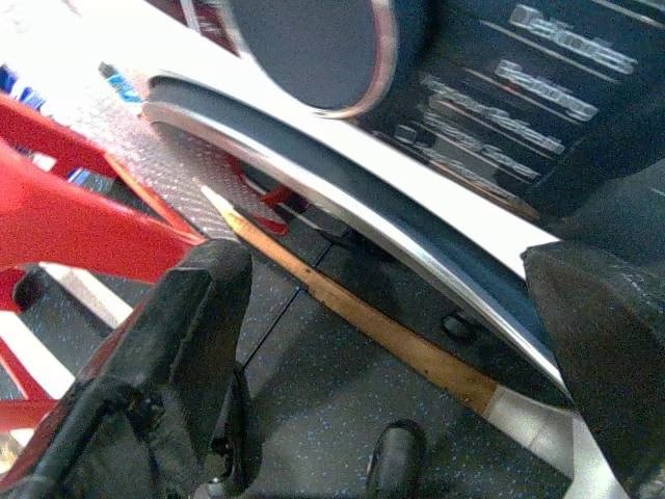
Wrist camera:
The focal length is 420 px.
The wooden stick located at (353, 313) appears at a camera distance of 67.7 cm.
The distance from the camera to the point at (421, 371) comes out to 66.7 cm.
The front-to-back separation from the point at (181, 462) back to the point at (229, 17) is 6.3 cm.
